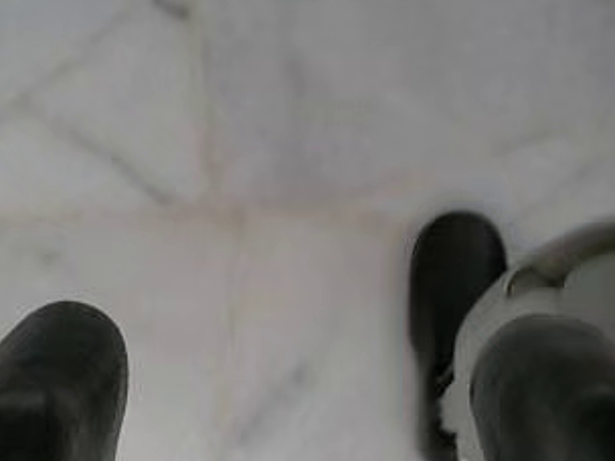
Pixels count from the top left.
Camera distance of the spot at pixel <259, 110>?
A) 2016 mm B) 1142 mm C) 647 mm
C

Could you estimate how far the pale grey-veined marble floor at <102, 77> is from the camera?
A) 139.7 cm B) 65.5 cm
B

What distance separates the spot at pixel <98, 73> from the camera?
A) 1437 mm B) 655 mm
B

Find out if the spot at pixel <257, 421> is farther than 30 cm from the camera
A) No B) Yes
B

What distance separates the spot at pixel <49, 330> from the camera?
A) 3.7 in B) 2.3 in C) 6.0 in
A

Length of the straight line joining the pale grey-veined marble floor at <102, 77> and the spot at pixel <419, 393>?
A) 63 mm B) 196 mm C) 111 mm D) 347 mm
D

